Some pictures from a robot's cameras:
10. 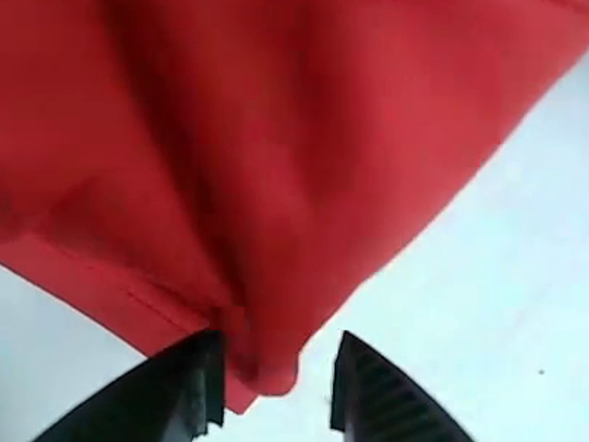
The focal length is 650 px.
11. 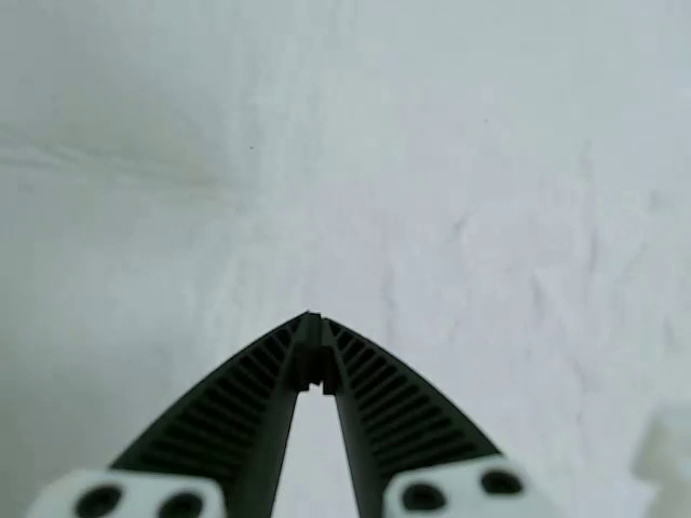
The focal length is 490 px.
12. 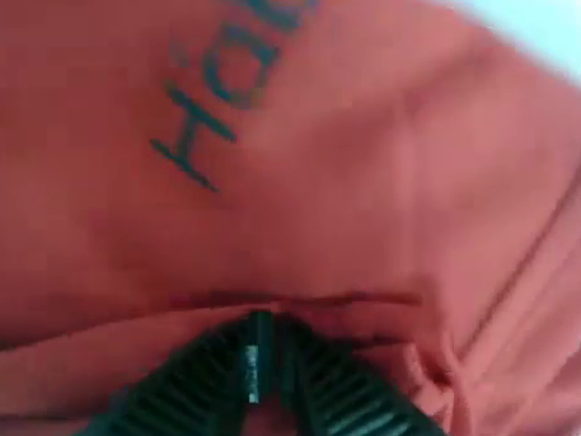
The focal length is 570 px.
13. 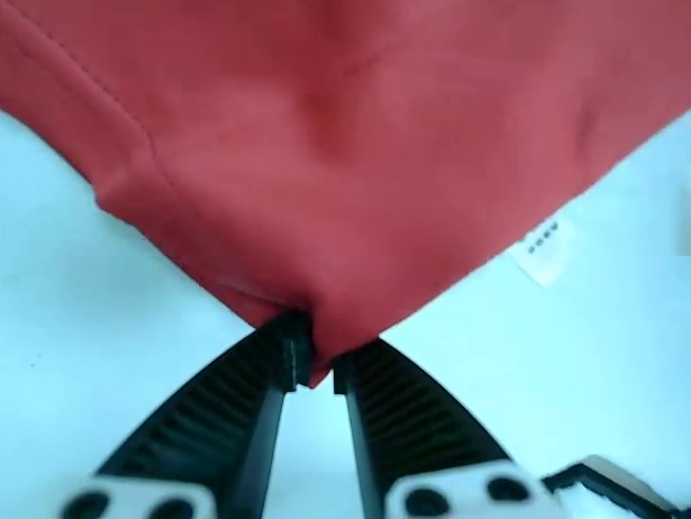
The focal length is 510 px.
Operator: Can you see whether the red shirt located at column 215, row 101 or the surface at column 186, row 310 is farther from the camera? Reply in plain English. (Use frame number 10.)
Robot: It's the surface at column 186, row 310.
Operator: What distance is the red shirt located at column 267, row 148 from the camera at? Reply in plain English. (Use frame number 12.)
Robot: Around 5 inches.
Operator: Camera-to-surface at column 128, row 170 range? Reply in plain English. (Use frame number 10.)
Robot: The camera is 5 inches from the surface at column 128, row 170.
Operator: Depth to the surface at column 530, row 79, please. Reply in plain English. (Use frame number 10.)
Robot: About 5 inches.
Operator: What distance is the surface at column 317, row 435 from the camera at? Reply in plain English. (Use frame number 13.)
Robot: Close to 7 inches.
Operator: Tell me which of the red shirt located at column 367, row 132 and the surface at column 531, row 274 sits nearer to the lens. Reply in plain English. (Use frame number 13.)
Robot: That's the red shirt located at column 367, row 132.
